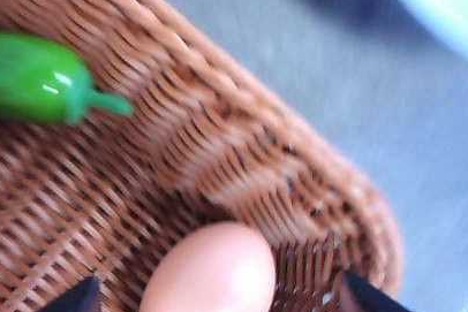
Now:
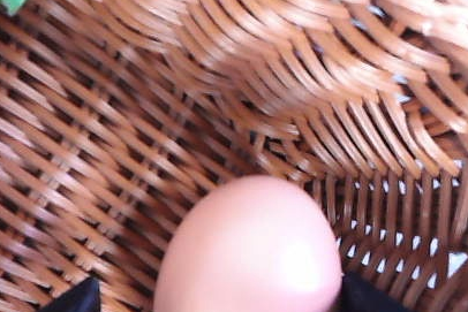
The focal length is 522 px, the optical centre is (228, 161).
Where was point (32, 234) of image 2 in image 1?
[50, 272]
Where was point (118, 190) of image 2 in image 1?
[111, 248]
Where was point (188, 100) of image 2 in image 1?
[163, 193]
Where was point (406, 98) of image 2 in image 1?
[290, 189]
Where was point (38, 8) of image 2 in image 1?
[78, 129]
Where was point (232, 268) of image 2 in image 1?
[182, 282]
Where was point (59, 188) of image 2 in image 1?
[72, 241]
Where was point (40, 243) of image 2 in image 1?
[54, 280]
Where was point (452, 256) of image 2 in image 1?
[323, 293]
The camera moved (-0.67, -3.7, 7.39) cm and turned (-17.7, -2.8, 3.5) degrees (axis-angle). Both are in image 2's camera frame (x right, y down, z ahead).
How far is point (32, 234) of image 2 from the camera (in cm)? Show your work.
Same point in image 1: (50, 272)
Lens distortion: small
With the camera's turn undone = (50, 272) rotated by (17.7, 2.8, -3.5) degrees = (83, 118)
Shift in y = 118 - 234 = -116 px
Pixels from centre = 118 - 161 = -43 px
Depth = (focal length * move down - pixels from centre * move ahead) / shift = (522 * (-3.7) - (-43) * 7.39) / (-116) = (-1931.4 - (-317.77)) / (-116) = -1613.63 / (-116) = 13.9 cm
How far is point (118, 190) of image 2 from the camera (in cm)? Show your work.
Same point in image 1: (111, 248)
Lens distortion: small
With the camera's turn undone = (111, 248) rotated by (17.7, 2.8, -3.5) degrees = (139, 92)
Shift in y = 92 - 190 = -98 px
Pixels from centre = 92 - 161 = -69 px
Depth = (focal length * move down - pixels from centre * move ahead) / shift = (522 * (-3.7) - (-69) * 7.39) / (-98) = (-1931.4 - (-509.91)) / (-98) = -1421.49 / (-98) = 14.5 cm
